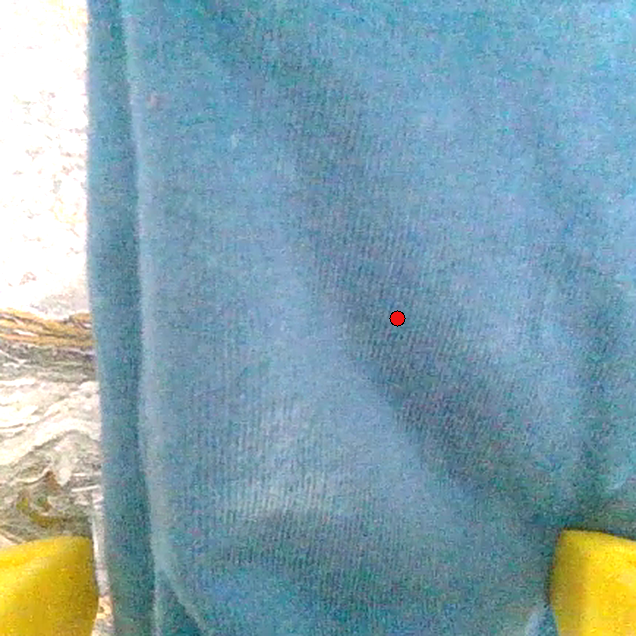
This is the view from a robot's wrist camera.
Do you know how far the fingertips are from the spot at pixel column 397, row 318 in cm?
4.3 centimetres
